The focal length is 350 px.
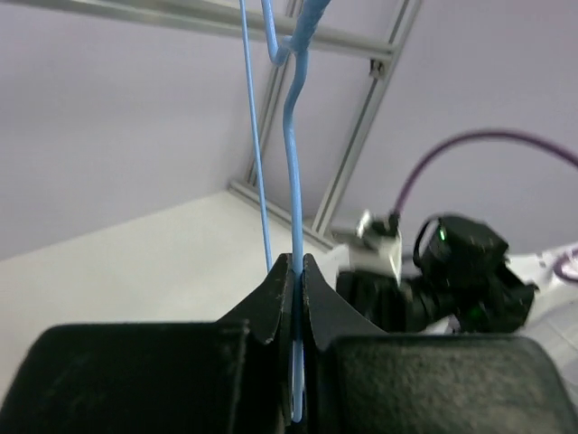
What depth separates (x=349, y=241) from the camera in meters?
0.334

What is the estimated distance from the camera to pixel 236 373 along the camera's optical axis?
36mm

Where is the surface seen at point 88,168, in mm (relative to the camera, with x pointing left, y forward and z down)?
(394, 673, -94)

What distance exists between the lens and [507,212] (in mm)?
738

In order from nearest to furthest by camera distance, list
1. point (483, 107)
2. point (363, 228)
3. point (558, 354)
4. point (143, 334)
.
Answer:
point (143, 334), point (363, 228), point (558, 354), point (483, 107)

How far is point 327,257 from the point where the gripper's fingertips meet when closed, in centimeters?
60.8

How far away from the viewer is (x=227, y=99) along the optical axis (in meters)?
0.878

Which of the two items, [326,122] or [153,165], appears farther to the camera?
[326,122]

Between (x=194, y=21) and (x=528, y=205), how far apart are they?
70.9cm

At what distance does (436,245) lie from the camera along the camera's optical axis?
1.149ft

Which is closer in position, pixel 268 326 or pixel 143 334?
pixel 143 334

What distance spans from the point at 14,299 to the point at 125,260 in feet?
0.615

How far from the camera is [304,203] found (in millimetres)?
1039

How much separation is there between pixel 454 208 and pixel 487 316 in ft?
1.579

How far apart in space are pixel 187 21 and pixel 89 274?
0.527 m

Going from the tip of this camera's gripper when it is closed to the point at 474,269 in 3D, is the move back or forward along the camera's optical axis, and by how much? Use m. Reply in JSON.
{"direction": "forward", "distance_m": 0.190}

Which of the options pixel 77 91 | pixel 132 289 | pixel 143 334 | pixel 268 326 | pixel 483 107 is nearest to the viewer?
pixel 143 334

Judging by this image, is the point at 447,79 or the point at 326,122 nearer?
the point at 447,79

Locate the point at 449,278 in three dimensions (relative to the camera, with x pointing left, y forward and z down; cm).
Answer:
(-15.5, 35.0, 6.0)

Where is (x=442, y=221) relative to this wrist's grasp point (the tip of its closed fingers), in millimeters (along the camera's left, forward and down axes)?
(-146, 197, -15)

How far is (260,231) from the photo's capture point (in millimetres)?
943

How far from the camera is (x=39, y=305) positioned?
0.575 metres

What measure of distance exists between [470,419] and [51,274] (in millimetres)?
759

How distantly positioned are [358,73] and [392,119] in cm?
14.3

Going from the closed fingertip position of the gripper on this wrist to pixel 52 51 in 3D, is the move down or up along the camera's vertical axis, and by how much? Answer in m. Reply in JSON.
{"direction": "up", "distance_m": 0.271}

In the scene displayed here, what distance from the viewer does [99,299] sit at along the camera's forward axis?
0.618 m

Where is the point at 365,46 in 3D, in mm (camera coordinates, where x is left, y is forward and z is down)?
(-124, 609, -297)
